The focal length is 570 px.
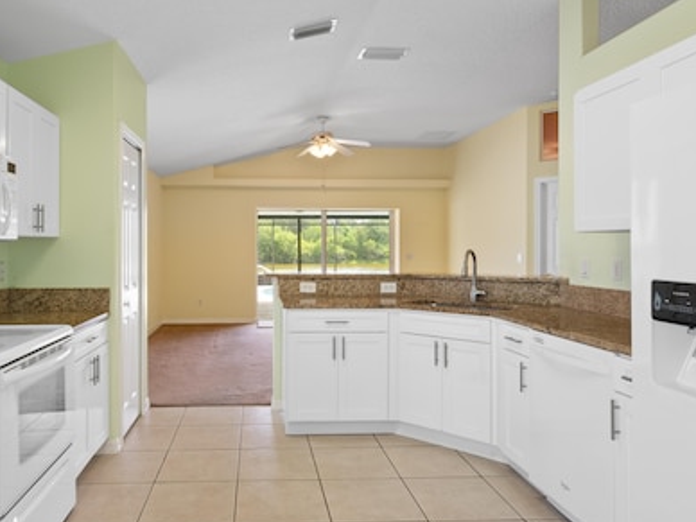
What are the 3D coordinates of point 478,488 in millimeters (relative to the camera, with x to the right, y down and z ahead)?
(666, 1202, 3175)

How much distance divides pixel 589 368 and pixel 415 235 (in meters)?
7.39

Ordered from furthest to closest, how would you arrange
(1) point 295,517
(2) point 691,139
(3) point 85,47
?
(3) point 85,47 > (1) point 295,517 > (2) point 691,139

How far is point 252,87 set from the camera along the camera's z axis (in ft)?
16.7

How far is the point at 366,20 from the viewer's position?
4.06 m

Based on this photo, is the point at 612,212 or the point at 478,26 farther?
the point at 478,26

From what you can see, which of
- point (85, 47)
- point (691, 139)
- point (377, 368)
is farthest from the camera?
point (377, 368)

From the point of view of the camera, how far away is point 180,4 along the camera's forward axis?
3.05 m

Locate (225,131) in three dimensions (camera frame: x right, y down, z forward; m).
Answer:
(-1.50, -1.57, 6.65)

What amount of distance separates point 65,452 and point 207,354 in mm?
4095

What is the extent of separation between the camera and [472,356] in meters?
3.57

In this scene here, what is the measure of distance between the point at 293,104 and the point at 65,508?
15.5 ft

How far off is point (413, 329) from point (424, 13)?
2.22m

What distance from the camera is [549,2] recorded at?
3974 millimetres

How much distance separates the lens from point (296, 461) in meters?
3.43

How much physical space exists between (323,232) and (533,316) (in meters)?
6.71

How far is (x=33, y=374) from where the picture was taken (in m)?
2.15

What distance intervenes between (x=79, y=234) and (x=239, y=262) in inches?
235

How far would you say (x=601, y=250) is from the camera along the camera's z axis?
348 centimetres

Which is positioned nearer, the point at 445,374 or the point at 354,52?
the point at 445,374

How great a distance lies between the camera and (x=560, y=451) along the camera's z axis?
2.78 m

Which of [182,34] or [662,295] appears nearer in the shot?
[662,295]

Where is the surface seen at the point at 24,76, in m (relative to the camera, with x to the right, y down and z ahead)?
(-2.06, -1.18, 3.31)
